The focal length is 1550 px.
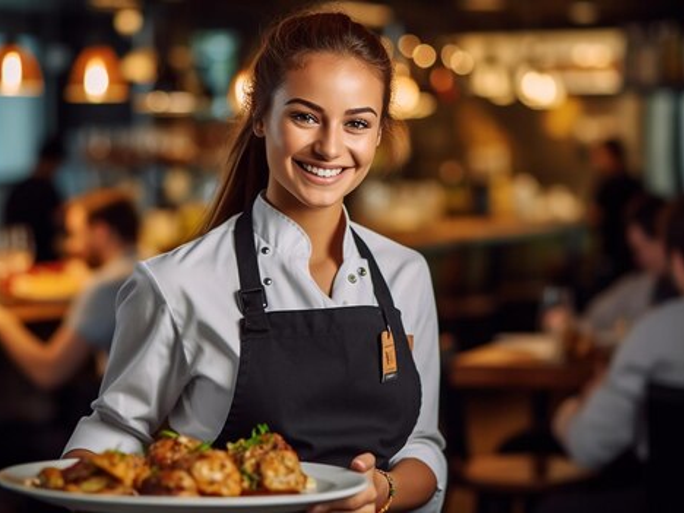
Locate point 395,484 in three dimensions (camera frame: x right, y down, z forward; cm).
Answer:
(8, 32, 221)

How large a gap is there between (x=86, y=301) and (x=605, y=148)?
7294 mm

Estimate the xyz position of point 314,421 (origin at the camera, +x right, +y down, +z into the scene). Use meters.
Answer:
(-0.04, 0.23, 2.15)

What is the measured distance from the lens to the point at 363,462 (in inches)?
80.6

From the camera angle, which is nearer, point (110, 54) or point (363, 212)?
point (110, 54)

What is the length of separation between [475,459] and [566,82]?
12703 mm

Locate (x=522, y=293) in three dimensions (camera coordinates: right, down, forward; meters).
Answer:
(1.51, 0.31, 13.06)

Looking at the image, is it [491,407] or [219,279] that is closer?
[219,279]

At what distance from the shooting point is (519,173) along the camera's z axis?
18.0 metres

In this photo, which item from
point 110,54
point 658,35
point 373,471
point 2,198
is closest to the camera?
point 373,471

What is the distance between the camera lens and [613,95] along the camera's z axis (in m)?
17.7

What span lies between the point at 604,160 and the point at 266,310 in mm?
10288

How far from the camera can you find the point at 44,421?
22.3ft

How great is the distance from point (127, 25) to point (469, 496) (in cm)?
761

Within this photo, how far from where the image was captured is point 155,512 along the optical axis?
1808 mm

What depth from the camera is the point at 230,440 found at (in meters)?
2.14

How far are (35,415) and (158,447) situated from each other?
5.11 meters

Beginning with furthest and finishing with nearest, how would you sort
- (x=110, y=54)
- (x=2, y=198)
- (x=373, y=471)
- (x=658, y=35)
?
1. (x=2, y=198)
2. (x=658, y=35)
3. (x=110, y=54)
4. (x=373, y=471)

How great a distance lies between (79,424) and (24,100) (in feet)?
55.5

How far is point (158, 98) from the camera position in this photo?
10609mm

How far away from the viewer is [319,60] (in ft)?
7.12

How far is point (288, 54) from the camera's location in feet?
7.17
